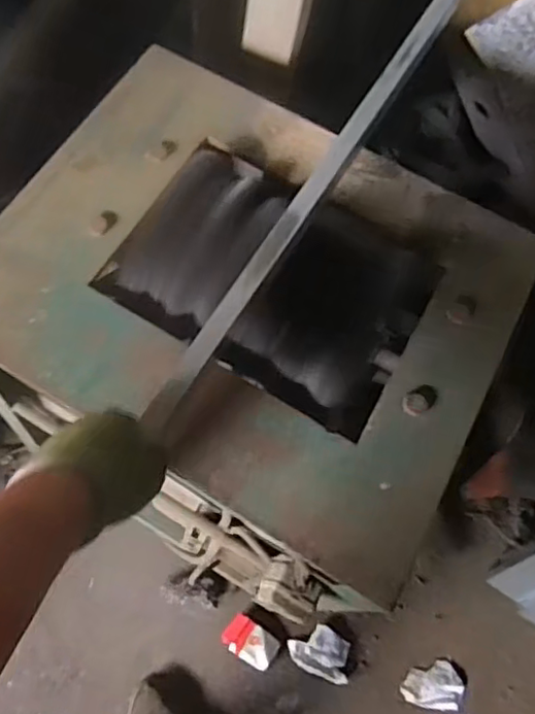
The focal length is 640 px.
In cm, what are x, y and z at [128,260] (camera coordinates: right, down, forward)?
(-16.4, -11.4, 72.5)

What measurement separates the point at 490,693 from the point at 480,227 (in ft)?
3.249

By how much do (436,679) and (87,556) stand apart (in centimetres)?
72.4

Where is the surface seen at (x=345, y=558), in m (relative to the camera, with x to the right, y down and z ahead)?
(0.073, 0.196, 0.657)

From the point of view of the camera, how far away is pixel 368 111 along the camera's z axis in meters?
0.699

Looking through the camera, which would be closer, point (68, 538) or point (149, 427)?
point (68, 538)

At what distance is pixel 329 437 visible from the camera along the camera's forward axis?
698 mm

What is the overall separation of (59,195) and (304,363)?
351 mm

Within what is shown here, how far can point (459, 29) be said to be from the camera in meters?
1.314

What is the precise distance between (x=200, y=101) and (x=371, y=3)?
3.305 feet

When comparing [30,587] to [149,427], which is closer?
[30,587]

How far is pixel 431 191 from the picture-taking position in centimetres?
81.8

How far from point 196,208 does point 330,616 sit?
3.130ft

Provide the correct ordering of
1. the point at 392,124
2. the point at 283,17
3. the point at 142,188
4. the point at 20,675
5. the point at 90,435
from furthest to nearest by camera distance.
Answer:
1. the point at 392,124
2. the point at 20,675
3. the point at 283,17
4. the point at 142,188
5. the point at 90,435

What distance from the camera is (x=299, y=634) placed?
4.312 ft

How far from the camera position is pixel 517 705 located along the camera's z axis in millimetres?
1354

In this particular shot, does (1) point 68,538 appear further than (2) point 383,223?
No

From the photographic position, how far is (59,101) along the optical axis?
1.128 metres

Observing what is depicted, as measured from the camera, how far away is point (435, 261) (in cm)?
78.4

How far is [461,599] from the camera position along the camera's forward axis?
1.400m

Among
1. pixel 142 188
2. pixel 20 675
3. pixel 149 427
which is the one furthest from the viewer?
pixel 20 675

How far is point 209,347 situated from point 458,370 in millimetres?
307

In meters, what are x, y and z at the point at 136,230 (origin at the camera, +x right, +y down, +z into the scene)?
(-0.156, -0.151, 0.735)
